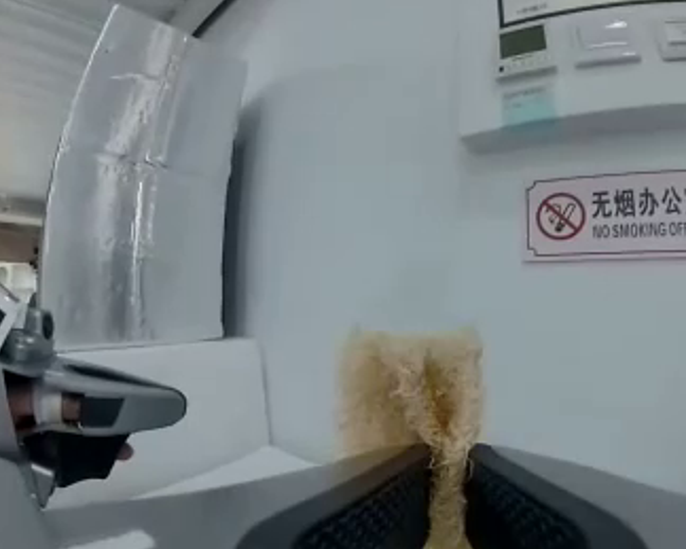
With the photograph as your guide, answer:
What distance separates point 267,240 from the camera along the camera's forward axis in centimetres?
75.0

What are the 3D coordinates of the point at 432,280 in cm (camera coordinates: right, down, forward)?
(13.2, 0.9, 46.3)

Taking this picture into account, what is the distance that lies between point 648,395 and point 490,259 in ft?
0.901

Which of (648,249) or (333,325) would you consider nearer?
(648,249)

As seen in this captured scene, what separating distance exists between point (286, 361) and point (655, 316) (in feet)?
2.120

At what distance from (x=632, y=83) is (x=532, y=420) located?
45.5 cm

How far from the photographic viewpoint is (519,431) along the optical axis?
0.346 m

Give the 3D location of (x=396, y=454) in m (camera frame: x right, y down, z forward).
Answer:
(0.015, 0.060, 0.098)

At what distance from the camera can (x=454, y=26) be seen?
1.550ft

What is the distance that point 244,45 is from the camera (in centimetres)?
104.8

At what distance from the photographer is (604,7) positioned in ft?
0.873

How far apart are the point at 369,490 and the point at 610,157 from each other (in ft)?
1.471

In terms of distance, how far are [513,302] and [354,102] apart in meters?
0.494

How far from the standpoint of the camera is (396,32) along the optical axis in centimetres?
56.4

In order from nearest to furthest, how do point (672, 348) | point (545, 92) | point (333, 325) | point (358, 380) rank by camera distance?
point (358, 380) → point (672, 348) → point (545, 92) → point (333, 325)

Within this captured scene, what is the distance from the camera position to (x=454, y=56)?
46.9 cm

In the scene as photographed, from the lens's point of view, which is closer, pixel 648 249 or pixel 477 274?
pixel 648 249

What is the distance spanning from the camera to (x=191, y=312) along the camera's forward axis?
2.268 ft

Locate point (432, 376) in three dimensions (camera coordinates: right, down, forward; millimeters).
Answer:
(29, 35, 103)

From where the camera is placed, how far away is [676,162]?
239mm

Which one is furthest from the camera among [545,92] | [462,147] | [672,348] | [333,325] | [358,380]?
[333,325]

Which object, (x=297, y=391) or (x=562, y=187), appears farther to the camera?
(x=297, y=391)

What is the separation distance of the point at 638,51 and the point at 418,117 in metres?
0.349
